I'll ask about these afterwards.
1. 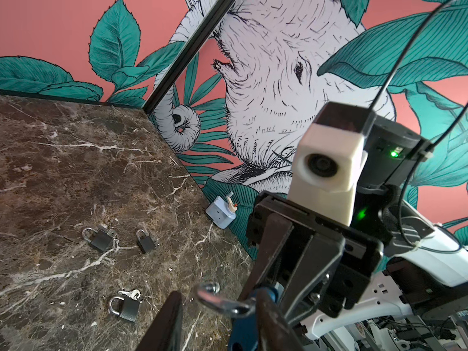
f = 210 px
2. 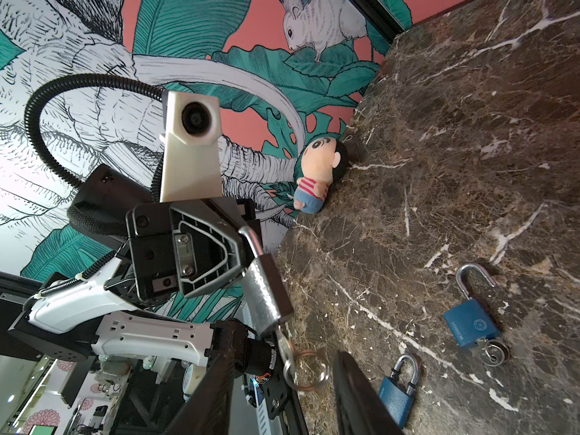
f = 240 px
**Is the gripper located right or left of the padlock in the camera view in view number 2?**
Left.

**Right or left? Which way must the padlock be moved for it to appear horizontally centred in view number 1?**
Right.

